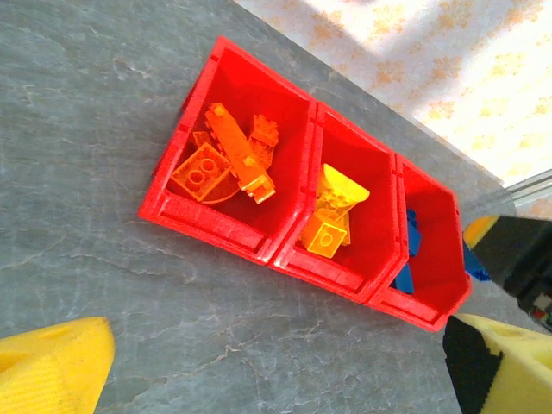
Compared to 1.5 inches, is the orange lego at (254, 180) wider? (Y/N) N.
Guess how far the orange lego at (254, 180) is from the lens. 11.2 inches.
